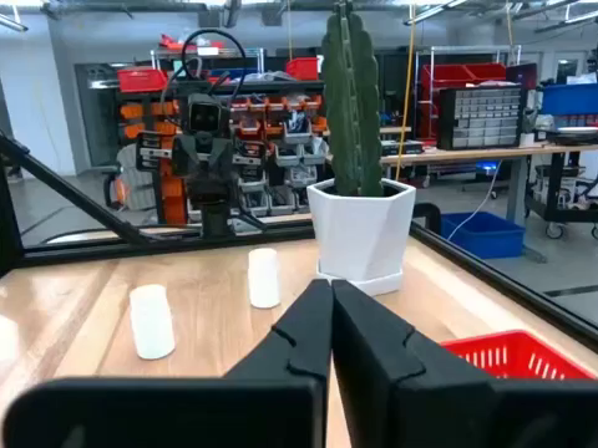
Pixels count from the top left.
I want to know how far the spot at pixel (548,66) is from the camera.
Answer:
459.0 cm.
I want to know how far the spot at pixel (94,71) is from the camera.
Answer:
451.1 cm.
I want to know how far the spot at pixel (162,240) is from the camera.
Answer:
72.8 cm.
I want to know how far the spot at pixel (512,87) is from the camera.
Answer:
259.1 cm.
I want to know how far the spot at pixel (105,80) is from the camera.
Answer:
453.5 cm.
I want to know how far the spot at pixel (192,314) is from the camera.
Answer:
51.2 cm.
